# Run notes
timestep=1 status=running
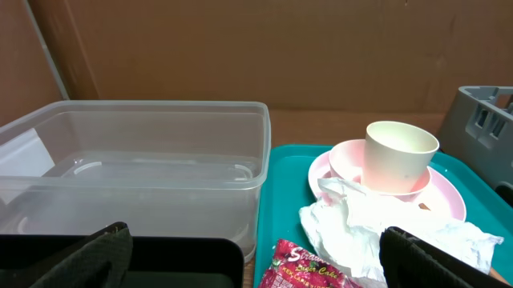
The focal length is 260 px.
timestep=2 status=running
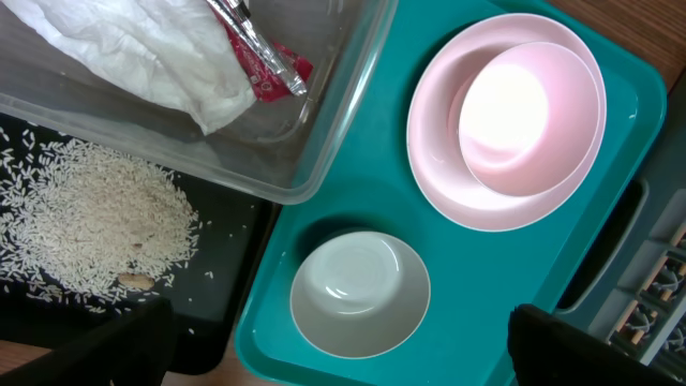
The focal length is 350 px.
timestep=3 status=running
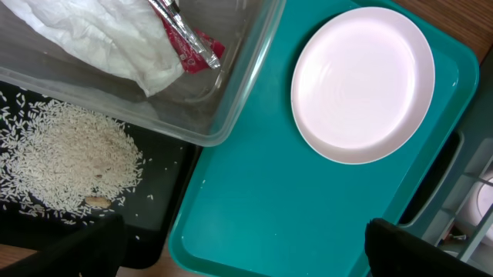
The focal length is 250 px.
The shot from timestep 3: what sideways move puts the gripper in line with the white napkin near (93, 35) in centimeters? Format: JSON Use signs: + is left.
{"left_cm": 14.5}

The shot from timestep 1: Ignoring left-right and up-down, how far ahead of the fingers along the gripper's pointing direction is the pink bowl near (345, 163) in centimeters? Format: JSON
{"value_cm": 26.5}

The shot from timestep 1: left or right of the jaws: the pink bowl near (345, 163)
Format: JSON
{"value": "right"}

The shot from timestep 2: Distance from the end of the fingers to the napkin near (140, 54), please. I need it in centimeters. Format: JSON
{"value_cm": 23.5}

